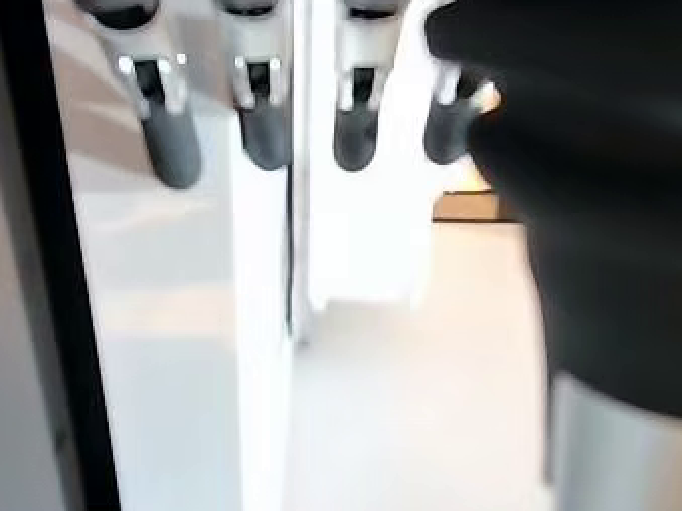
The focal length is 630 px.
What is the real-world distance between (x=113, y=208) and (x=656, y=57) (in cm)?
14.0

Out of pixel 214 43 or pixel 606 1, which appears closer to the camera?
pixel 606 1

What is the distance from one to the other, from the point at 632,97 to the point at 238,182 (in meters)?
0.125

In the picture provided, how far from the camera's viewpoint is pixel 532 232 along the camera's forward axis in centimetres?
6.8

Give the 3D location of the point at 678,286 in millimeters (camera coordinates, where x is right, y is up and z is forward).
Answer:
(31, -3, 58)

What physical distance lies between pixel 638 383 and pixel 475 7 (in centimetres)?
4.0

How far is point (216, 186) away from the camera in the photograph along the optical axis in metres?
0.162

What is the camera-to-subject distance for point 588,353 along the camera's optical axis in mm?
68

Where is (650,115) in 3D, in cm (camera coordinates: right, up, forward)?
(2.5, 1.1, 5.3)

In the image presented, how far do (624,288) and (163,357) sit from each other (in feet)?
0.480

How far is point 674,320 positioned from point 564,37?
0.091 feet

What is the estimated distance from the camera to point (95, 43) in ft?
0.494

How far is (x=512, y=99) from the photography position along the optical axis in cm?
6.4

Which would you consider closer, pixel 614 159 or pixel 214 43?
pixel 614 159

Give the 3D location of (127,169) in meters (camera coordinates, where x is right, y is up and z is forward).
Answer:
(-0.053, 0.021, 0.161)

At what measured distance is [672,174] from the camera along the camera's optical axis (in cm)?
5.4

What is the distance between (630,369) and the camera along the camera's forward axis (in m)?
0.065

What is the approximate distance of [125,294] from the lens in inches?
6.85

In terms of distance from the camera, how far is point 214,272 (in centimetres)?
17.2
